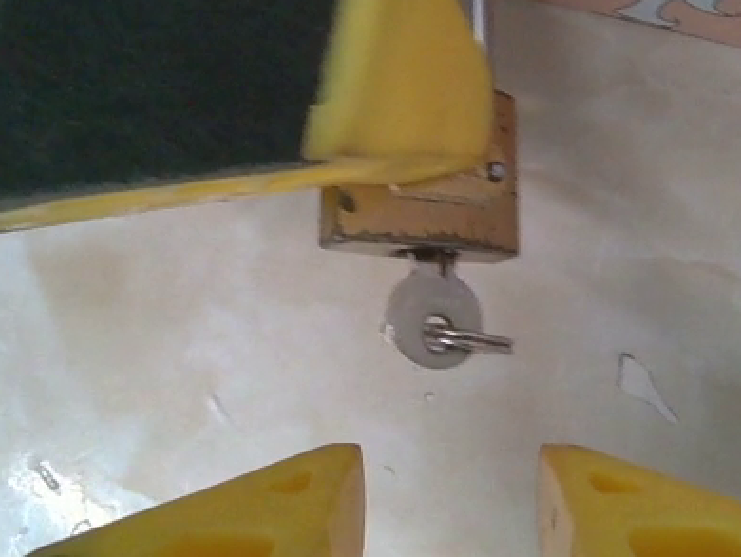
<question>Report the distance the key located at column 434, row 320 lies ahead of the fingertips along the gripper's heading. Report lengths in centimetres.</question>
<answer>2.2cm</answer>
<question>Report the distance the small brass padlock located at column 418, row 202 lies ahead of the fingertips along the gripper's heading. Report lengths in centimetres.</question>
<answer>2.6cm</answer>
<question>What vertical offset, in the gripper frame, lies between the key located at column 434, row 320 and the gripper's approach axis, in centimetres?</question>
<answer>Up 0.9cm</answer>
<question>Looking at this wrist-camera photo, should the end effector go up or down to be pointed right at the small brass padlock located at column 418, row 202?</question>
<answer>Up</answer>
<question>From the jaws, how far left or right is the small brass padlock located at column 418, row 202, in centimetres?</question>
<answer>Left 0.4cm</answer>
